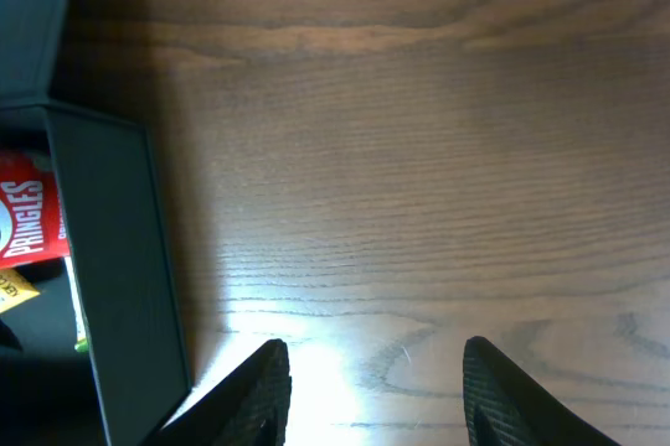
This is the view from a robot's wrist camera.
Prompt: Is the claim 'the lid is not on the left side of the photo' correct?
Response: no

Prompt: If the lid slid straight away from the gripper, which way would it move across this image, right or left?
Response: left

